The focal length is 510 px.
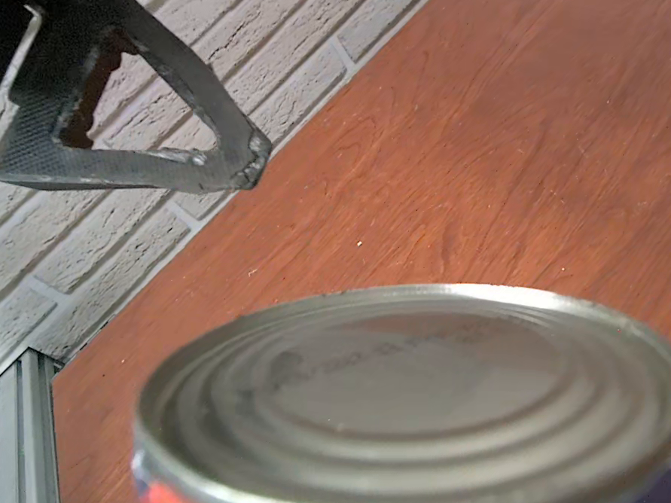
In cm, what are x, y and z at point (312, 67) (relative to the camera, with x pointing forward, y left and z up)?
(63.5, 2.3, 21.1)

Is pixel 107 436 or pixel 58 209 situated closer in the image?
pixel 107 436

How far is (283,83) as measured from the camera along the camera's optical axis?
62.7 centimetres

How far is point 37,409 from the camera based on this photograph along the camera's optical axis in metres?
0.543

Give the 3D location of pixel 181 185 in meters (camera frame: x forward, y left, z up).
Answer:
(0.155, 0.042, 0.018)

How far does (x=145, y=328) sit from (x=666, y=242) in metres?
0.449

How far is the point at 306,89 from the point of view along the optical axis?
0.643 metres

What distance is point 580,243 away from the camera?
28.5cm

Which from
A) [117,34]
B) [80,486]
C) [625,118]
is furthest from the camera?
[80,486]

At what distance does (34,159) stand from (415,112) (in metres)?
0.352

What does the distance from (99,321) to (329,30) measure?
1.379 feet

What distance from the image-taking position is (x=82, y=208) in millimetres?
589

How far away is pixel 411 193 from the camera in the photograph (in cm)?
40.1

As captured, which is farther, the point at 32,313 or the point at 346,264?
the point at 32,313

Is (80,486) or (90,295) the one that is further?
(90,295)

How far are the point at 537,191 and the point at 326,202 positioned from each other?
197 millimetres

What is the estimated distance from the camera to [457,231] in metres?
0.350

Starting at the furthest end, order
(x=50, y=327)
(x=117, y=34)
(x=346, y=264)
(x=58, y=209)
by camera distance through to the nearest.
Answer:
1. (x=50, y=327)
2. (x=58, y=209)
3. (x=346, y=264)
4. (x=117, y=34)

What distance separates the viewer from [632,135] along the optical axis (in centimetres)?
30.4

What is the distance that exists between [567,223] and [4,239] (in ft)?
1.769

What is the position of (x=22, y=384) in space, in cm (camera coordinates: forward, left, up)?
(58.3, 31.1, -12.8)

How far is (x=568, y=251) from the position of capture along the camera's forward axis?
11.30 inches

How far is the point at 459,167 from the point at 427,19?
241 mm
